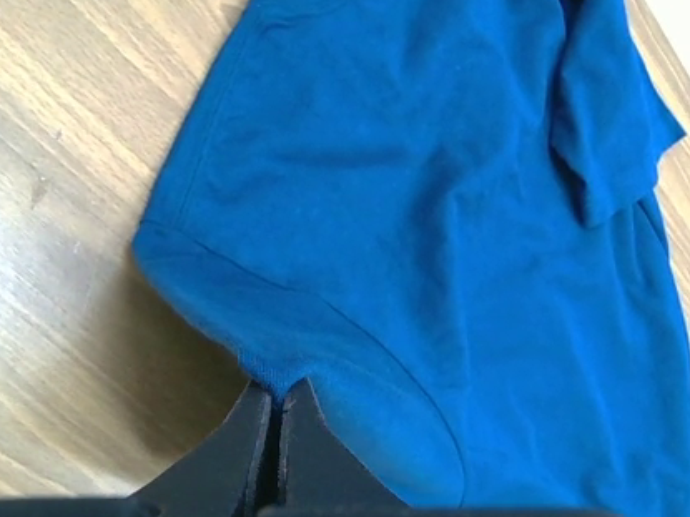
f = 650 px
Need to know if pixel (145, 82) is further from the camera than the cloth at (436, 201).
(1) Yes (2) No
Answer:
(2) No
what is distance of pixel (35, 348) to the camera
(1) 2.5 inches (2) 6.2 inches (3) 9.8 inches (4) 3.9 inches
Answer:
(3) 9.8 inches
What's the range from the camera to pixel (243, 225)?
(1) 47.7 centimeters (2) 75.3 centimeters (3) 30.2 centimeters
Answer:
(3) 30.2 centimeters
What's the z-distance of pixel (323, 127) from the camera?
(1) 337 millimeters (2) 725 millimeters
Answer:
(1) 337 millimeters
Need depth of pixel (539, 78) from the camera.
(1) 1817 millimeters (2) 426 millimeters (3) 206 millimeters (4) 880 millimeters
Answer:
(2) 426 millimeters
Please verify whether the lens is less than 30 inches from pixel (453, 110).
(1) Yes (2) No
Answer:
(1) Yes
